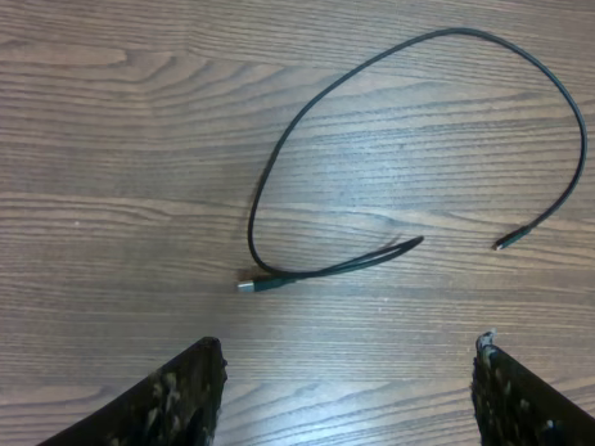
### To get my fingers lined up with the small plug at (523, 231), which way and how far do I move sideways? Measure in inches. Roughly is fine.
6 inches right

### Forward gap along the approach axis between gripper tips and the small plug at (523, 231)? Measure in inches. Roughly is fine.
11 inches

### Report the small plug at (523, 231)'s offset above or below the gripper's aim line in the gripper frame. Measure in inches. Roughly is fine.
5 inches down

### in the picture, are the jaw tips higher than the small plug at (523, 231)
no

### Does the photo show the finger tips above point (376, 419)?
yes

